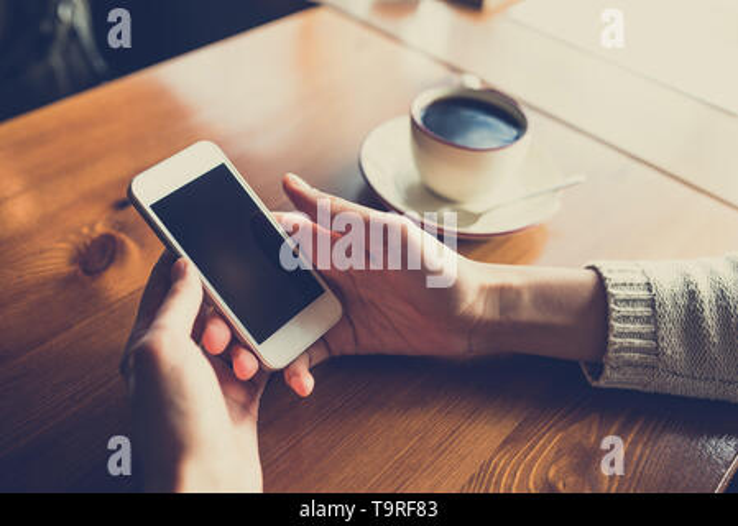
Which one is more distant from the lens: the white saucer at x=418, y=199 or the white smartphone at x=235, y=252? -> The white saucer
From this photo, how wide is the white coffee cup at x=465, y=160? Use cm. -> 7.4 cm
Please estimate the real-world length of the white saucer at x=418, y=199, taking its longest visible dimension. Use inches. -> 5.6 in
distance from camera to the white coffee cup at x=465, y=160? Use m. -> 0.491 m
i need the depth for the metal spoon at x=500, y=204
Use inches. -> 20.7 in
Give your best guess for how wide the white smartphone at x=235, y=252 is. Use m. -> 0.055 m
